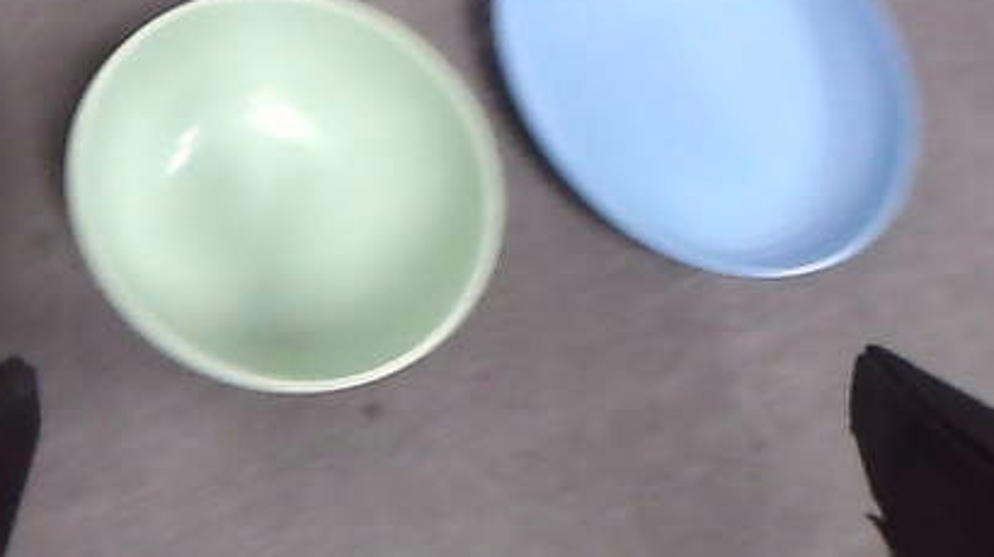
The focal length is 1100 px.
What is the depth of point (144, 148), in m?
0.363
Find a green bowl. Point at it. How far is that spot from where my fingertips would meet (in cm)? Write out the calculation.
Where the fingertips would meet: pixel (458, 383), depth ≈ 12.3 cm
Green bowl: pixel (289, 202), depth ≈ 39.3 cm
Forward = object depth - fingertip depth = 39.3 - 12.3 = 27.0 cm
Right of the fingertips ≈ -5.8 cm
Down from the fingertips ≈ 0.0 cm
Distance = √(forward² + right² + down²) = √(27.0² + (-5.8)² + 0.0²) = 27.6 cm
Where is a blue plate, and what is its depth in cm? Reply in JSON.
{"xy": [709, 69], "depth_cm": 49.0}
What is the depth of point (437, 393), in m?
0.394
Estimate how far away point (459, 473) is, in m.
0.384
